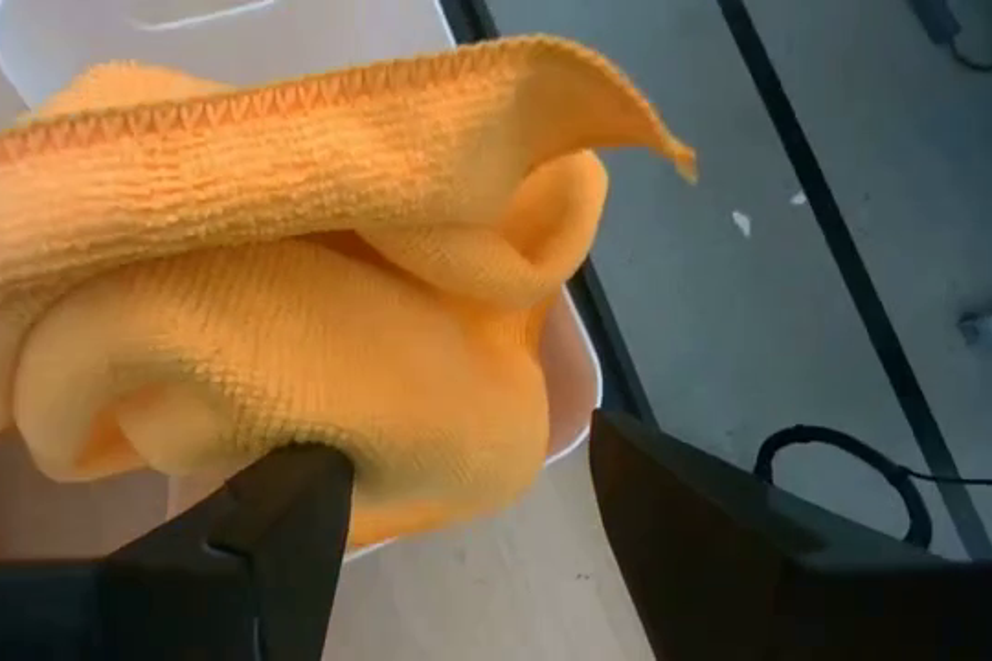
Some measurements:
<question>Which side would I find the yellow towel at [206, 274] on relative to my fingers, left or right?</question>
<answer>Left</answer>
